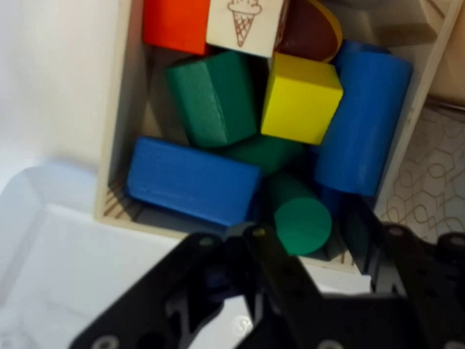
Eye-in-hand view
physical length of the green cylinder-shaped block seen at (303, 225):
0.040 m.
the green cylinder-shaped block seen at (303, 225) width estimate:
0.023 m.
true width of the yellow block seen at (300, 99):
0.032 m.
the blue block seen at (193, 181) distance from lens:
0.159 m.
